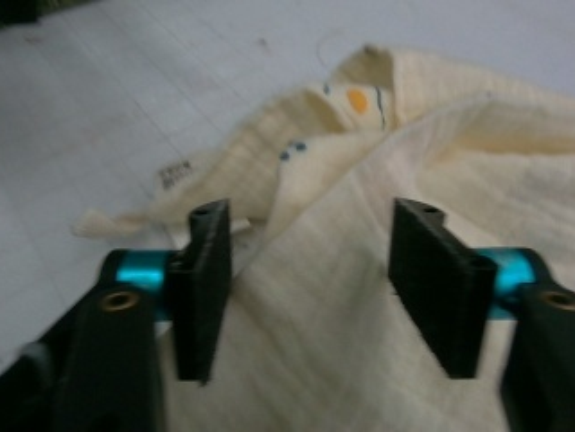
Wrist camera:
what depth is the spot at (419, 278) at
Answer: approximately 8.3 centimetres
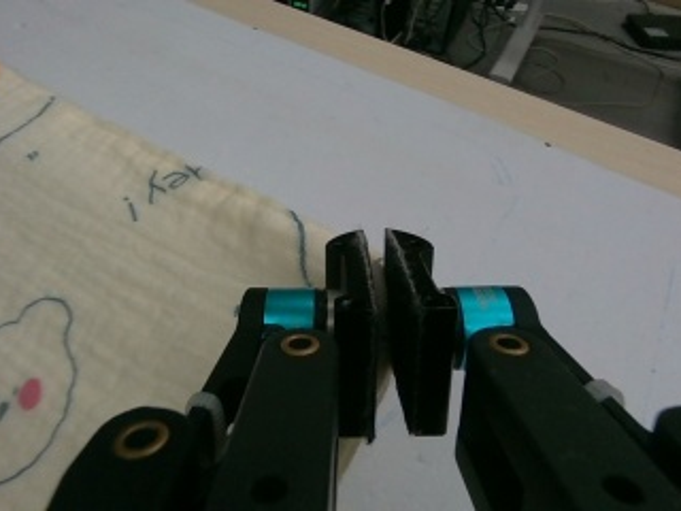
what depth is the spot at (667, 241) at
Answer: approximately 21.1 centimetres
